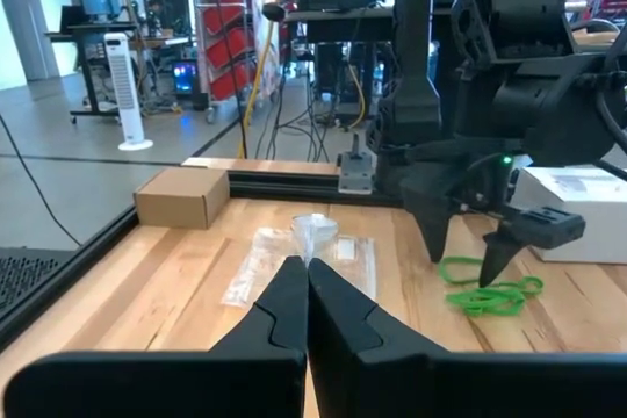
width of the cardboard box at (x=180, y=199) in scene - 14 centimetres
